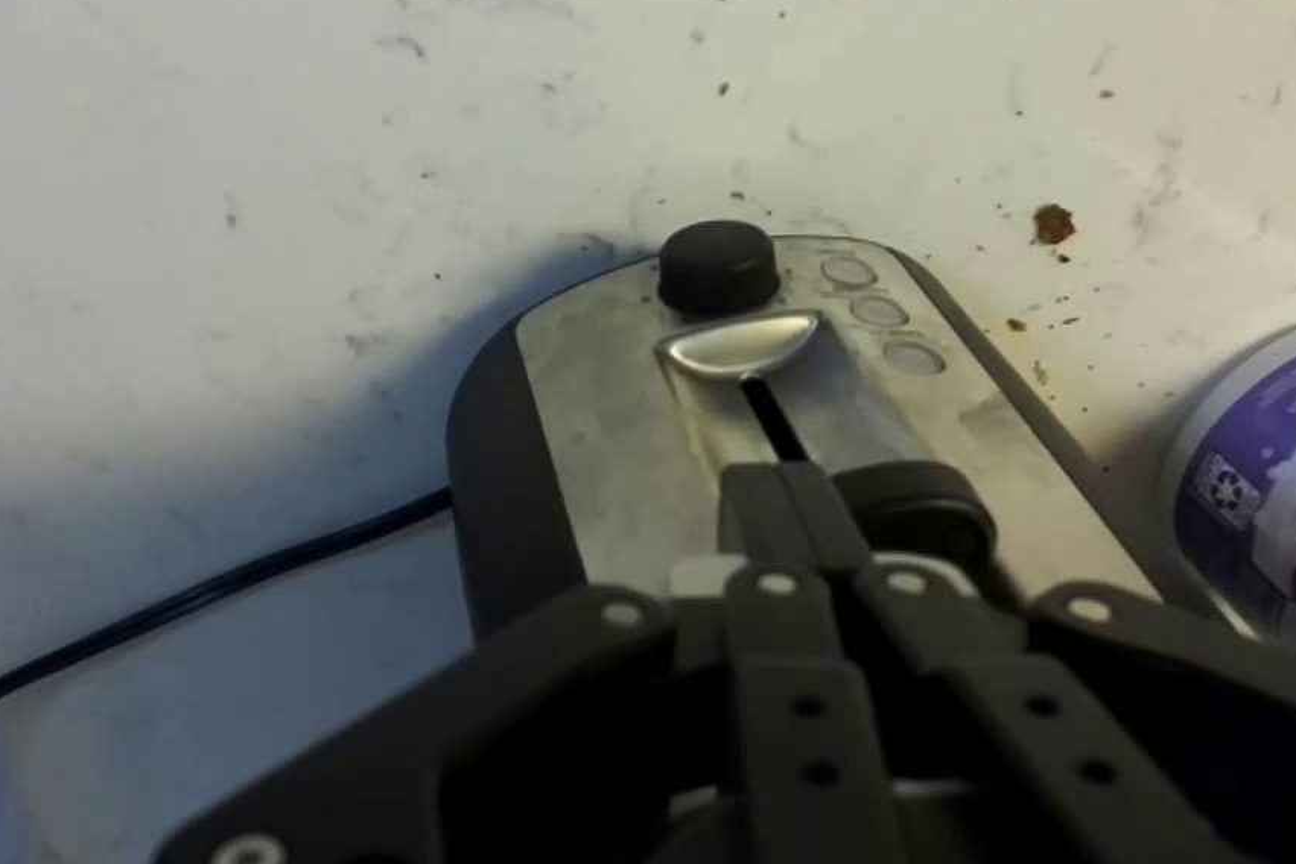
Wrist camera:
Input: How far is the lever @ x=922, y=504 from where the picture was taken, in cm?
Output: 20.3 centimetres.
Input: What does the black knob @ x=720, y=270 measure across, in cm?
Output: 2.8 centimetres.
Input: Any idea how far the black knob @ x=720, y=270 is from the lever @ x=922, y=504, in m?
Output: 0.079 metres.
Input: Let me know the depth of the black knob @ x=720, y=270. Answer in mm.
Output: 256 millimetres.
